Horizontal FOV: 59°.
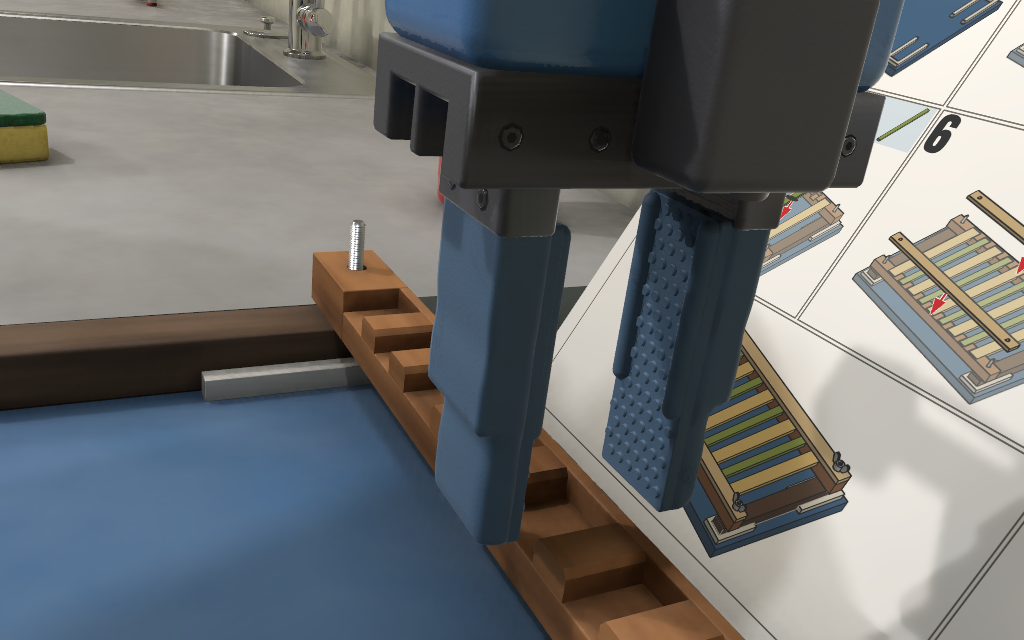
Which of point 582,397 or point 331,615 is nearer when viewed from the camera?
point 331,615

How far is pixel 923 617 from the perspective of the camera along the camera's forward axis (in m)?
0.25

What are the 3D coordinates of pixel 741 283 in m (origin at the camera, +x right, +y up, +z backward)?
(0.052, 0.008, -0.204)

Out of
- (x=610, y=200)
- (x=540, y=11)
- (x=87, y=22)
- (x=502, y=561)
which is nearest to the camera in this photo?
(x=540, y=11)

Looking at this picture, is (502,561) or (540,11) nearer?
(540,11)

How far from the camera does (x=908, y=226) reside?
0.992 ft

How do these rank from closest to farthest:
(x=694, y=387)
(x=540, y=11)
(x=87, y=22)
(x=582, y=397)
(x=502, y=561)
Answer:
1. (x=540, y=11)
2. (x=694, y=387)
3. (x=502, y=561)
4. (x=582, y=397)
5. (x=87, y=22)

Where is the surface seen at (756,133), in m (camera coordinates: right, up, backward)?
(0.040, 0.030, -0.148)

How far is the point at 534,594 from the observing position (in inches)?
8.56

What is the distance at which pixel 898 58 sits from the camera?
0.33 metres

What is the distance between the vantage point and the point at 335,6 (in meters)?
1.27

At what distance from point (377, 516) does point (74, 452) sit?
0.341ft

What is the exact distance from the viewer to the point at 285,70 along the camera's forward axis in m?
1.06

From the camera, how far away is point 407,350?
29.9 cm

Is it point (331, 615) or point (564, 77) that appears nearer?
point (564, 77)

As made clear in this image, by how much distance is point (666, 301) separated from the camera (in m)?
0.21

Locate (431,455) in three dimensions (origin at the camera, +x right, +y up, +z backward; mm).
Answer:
(-24, -41, -272)

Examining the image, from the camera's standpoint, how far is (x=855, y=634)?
0.26 m

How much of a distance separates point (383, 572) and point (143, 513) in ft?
0.25

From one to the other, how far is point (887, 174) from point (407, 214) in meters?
0.33

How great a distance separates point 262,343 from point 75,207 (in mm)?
242

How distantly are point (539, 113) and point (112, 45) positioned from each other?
1.29 m
